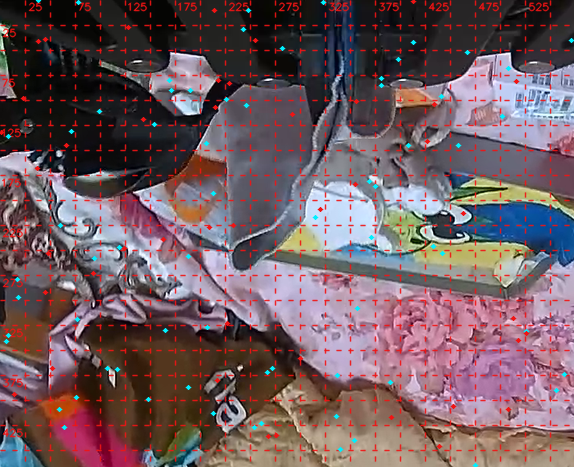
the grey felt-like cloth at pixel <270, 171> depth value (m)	0.152
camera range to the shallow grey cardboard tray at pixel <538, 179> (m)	0.408
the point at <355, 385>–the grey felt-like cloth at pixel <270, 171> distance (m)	0.812
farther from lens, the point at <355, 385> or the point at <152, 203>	point at <355, 385>
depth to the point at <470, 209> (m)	0.532
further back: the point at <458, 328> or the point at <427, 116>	point at <458, 328>
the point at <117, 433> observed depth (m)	0.803
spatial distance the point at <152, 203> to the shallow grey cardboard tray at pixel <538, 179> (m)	0.298
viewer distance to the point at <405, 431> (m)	0.865
